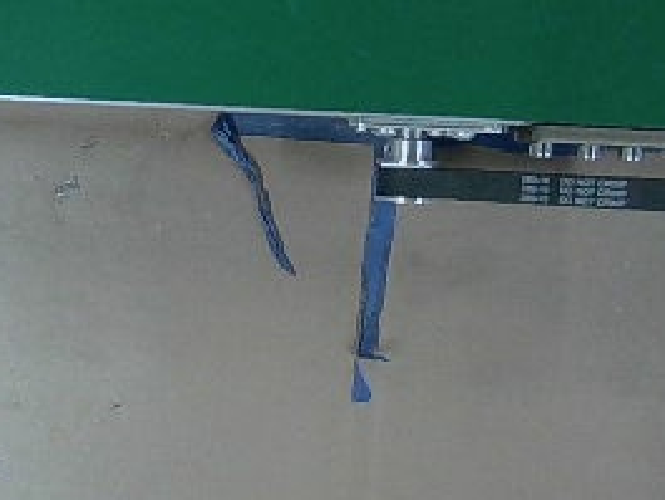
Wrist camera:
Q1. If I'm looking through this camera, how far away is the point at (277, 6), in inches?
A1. about 14.1 inches

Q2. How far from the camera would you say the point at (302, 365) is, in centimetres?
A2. about 43.7 centimetres

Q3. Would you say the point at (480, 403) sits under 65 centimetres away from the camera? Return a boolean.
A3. true

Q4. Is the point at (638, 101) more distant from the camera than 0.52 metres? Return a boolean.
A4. false

